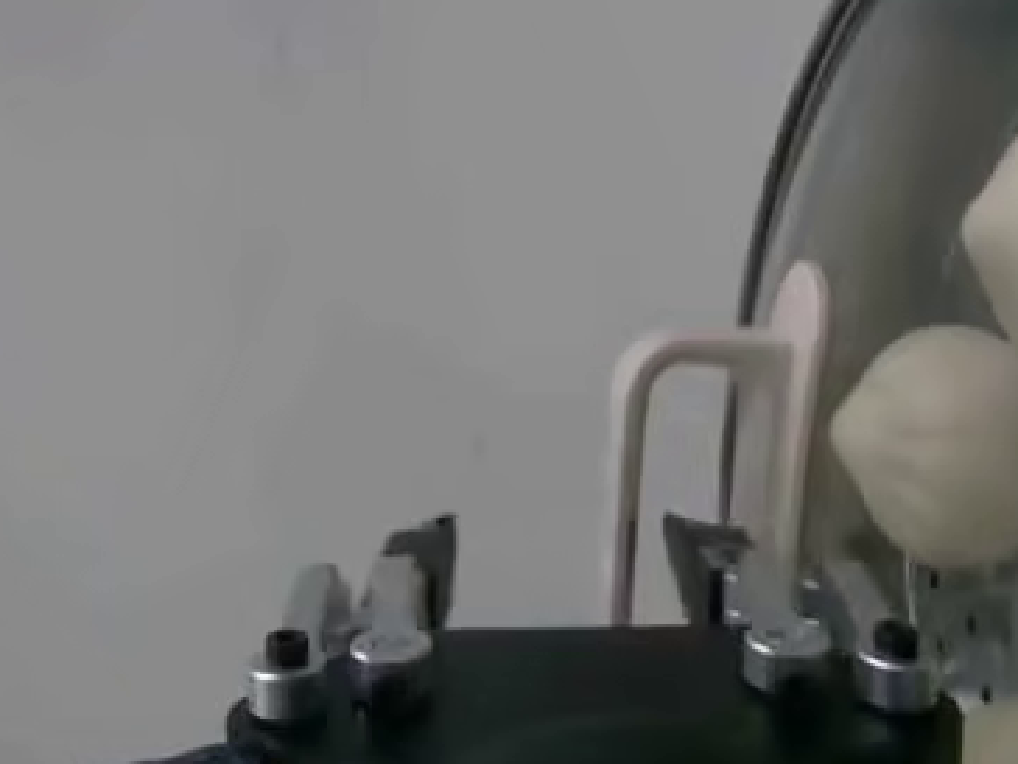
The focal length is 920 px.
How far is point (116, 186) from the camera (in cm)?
54.8
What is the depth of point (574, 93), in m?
0.54
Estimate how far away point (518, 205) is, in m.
0.55
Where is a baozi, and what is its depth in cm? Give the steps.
Pixel: (938, 423)
Opposite edges: (894, 341), (1011, 551)
Size in pixels = √((1011 − 894)² + (551 − 341)²) = 240 px
Real size ≈ 7.1 cm
Distance from the camera = focal length × real size / size in pixels = 920 × 7.1 / 240 = 27.2 cm
